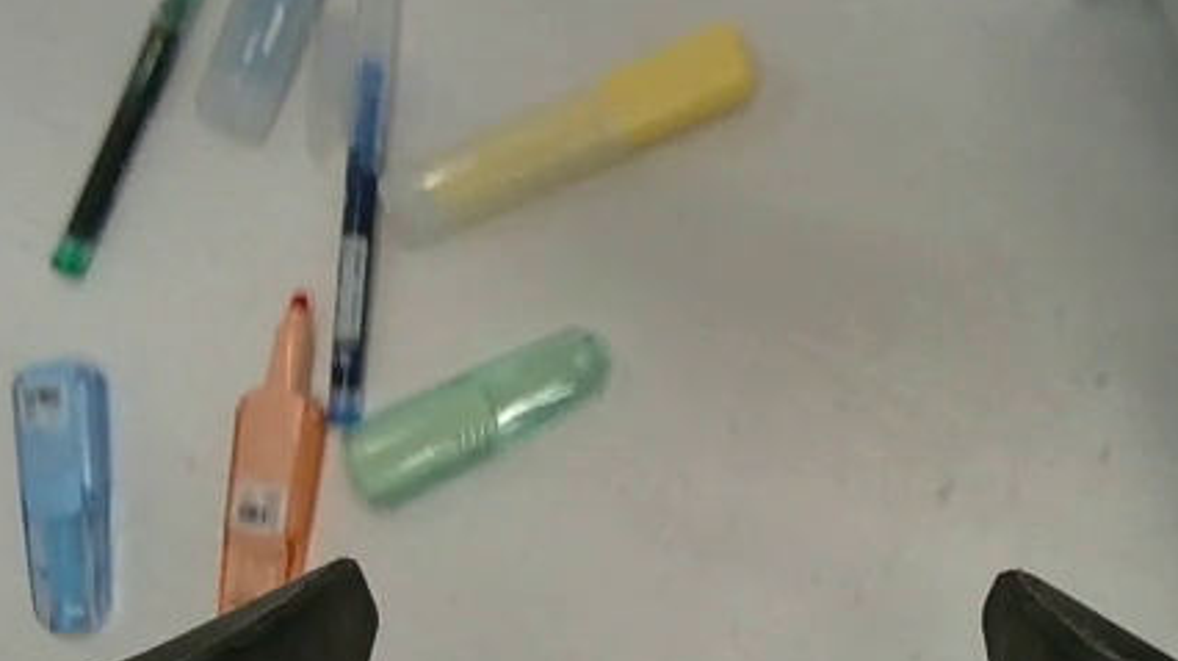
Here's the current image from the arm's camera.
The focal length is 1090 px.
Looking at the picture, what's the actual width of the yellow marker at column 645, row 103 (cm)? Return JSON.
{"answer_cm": 2.2}
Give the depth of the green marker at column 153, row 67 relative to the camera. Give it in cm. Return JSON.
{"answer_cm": 34.5}
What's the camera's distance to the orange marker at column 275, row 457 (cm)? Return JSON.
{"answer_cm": 32.8}
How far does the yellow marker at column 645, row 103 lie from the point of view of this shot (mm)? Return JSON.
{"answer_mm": 315}
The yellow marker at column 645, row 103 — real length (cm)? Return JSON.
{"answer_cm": 11.9}
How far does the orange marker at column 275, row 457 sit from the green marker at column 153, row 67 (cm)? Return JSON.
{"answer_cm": 13.5}
